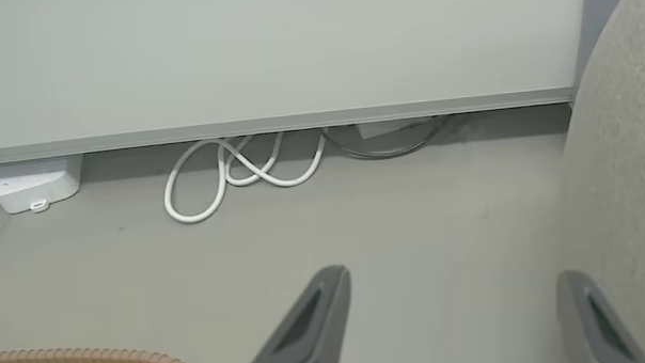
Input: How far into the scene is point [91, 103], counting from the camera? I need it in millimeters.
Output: Approximately 686 mm.
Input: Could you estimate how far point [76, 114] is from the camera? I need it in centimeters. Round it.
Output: Approximately 70 cm.
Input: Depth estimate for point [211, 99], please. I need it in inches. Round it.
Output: Approximately 26 in.
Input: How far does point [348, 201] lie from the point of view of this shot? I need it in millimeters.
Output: Approximately 657 mm.
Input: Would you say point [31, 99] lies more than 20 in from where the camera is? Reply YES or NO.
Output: YES.
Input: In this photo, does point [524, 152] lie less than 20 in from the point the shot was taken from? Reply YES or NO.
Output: NO.
